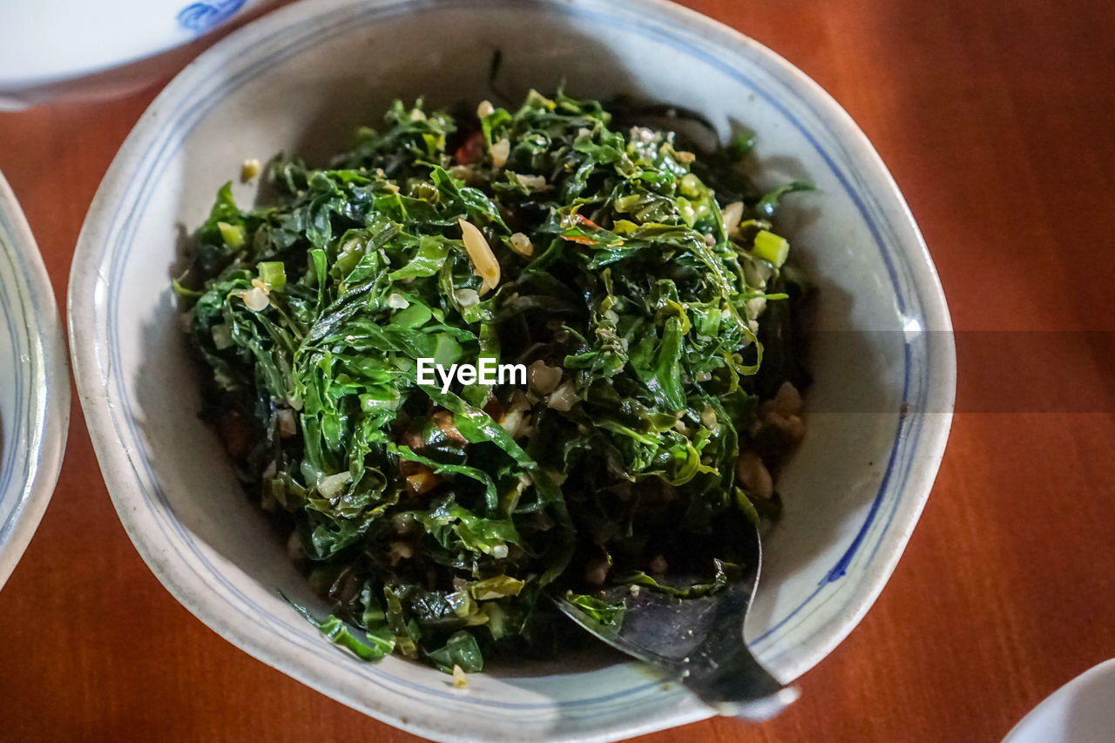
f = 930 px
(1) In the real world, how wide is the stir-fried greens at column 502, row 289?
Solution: 131 mm
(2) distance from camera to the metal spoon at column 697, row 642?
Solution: 193 mm
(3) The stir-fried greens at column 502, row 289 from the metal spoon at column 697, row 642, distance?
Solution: 85 mm
